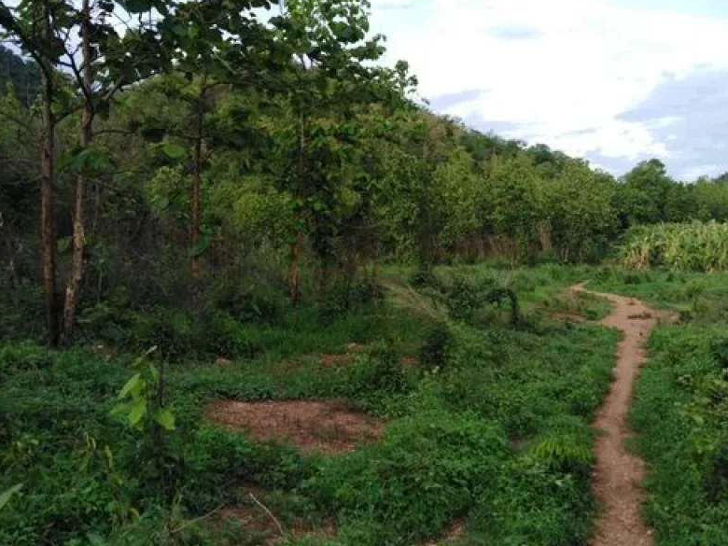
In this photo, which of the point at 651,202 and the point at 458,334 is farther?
the point at 651,202

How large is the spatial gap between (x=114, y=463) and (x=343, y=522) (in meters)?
1.53

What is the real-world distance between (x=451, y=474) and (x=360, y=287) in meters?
6.66

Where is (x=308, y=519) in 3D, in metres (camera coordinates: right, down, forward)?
(-0.37, 1.68, 4.97)

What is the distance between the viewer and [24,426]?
212 inches

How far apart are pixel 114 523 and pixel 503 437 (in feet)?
11.5

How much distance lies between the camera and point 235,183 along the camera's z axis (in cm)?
1370

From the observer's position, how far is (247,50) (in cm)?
770

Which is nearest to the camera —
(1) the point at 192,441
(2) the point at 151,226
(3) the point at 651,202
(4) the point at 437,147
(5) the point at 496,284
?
(1) the point at 192,441

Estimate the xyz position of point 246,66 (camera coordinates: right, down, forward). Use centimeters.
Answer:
(-126, -222, 770)

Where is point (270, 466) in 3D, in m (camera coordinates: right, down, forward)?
(-0.72, 1.49, 5.62)

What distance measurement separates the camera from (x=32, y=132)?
1077 cm

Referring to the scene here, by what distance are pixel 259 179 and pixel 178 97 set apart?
3.59 m

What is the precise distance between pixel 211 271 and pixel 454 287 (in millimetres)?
4134

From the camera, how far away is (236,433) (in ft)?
19.7

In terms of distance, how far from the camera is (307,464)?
5.71 m

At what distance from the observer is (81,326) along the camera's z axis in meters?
8.14

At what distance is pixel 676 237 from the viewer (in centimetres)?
2795

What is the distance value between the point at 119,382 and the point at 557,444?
396 centimetres

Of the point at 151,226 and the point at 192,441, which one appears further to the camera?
the point at 151,226

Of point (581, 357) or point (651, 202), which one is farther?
point (651, 202)

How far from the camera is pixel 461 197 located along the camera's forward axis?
912 inches

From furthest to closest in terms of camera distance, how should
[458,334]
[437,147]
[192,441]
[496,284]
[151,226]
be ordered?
[437,147] → [496,284] → [151,226] → [458,334] → [192,441]
